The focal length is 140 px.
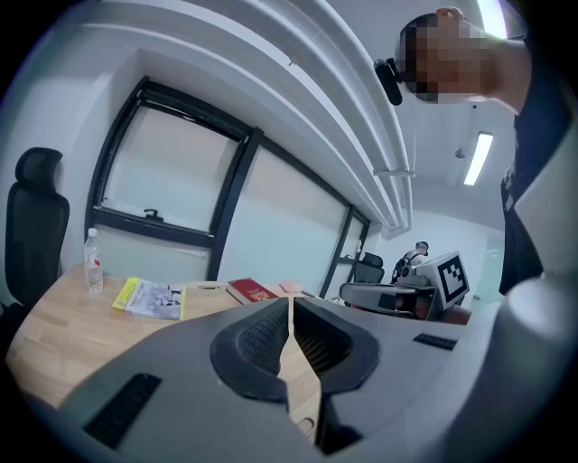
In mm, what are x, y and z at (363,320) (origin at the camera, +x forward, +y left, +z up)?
(64, -42, -52)

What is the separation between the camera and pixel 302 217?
4.812 ft

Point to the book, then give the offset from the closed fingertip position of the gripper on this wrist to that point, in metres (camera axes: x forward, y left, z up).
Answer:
(251, 291), offset (0.538, 0.203, -0.261)

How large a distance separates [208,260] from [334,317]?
110.1cm

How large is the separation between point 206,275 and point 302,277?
112.7 centimetres

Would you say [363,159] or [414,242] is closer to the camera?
[363,159]

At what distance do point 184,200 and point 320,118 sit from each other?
1.085m

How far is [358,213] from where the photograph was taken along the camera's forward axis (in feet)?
7.125

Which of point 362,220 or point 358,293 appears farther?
point 362,220

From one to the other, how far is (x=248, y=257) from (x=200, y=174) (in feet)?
2.484

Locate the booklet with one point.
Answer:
[150, 298]

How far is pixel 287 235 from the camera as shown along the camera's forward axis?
1.390 meters

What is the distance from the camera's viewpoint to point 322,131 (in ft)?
2.925

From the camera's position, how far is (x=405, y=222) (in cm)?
246.3

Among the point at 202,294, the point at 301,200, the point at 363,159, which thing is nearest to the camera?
the point at 202,294

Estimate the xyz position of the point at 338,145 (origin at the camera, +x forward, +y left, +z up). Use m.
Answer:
(1.000, -0.406, 0.714)

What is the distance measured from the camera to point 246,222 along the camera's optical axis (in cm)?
108.1

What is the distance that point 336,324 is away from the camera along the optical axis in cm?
6.6

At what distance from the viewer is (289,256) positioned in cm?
146.3
